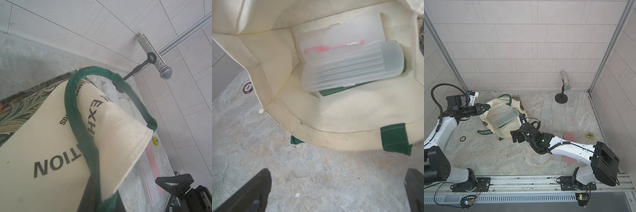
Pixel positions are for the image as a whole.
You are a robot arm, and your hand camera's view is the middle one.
<question>What's the approach-axis offset to the canvas bag @ x=349, y=138 from the fingertips, in inches? Tell me briefly.</question>
<answer>About 5 inches along the axis.</answer>
<question>hand lined up w/ the canvas bag @ x=349, y=138 to within 2 inches? Answer yes or no.</question>
<answer>no</answer>
